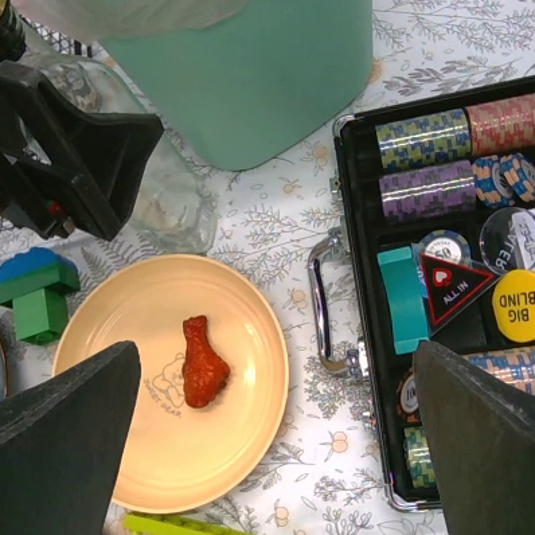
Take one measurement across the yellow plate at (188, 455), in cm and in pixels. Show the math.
Actual size ≈ 19.5 cm
Edges: (130, 268), (231, 488)
Size in the image = √((231 - 130)² + (488 - 268)²) = 242 px
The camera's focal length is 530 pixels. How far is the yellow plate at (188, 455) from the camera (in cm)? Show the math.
Distance from the camera = focal length · actual size / size in the image = 530 · 19.5 / 242 = 42.7 cm
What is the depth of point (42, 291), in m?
0.45
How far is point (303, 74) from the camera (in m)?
0.38
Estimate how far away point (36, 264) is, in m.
0.46
